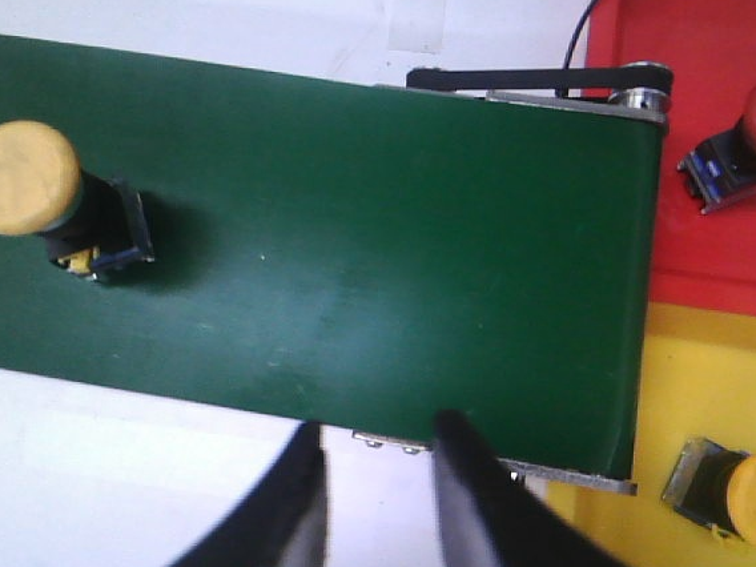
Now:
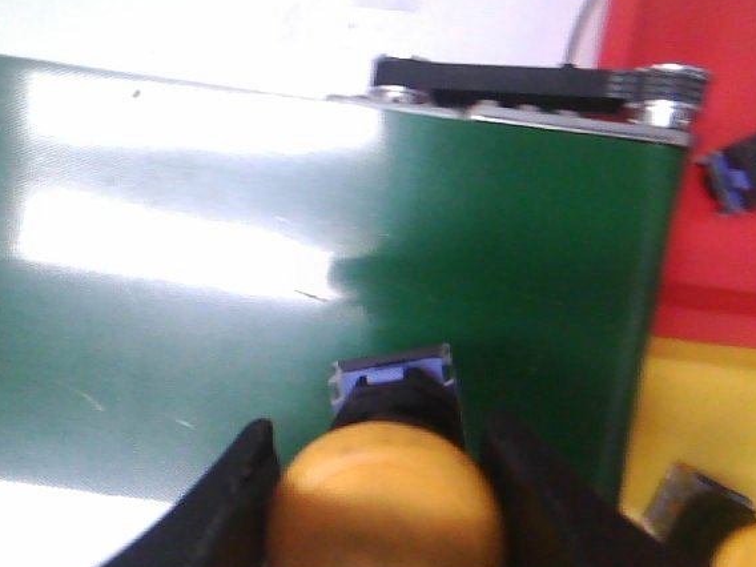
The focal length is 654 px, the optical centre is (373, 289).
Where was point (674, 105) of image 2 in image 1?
[648, 92]
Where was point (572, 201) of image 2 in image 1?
[570, 165]
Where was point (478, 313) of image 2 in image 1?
[493, 256]
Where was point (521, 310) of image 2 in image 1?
[530, 254]
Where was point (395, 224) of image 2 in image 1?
[422, 183]
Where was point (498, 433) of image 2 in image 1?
on the gripper
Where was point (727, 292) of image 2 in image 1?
[717, 277]
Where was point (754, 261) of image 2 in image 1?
[739, 253]
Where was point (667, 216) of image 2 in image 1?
[650, 178]
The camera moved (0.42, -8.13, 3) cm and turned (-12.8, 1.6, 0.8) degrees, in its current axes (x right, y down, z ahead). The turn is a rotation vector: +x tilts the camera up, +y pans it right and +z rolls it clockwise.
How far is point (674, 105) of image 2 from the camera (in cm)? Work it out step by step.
In image 1: (648, 92)
Lens distortion: small
Without the rotation = (648, 92) rotated by (12.8, -1.6, -0.8) degrees = (649, -83)
Parallax in y = -83 - 105 = -188 px
Pixels from centre = -83 - 289 = -372 px
Depth = (focal length * move down - pixels from centre * move ahead) / parallax = (654 * (-8.13) - (-372) * 3) / (-188) = (-5317.02 - (-1116)) / (-188) = -4201.02 / (-188) = 22.3 cm
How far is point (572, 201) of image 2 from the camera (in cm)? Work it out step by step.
In image 1: (570, 165)
Lens distortion: small
Without the rotation = (570, 165) rotated by (12.8, -1.6, -0.8) degrees = (561, 3)
Parallax in y = 3 - 201 = -198 px
Pixels from centre = 3 - 289 = -286 px
Depth = (focal length * move down - pixels from centre * move ahead) / parallax = (654 * (-8.13) - (-286) * 3) / (-198) = (-5317.02 - (-858)) / (-198) = -4459.02 / (-198) = 22.5 cm
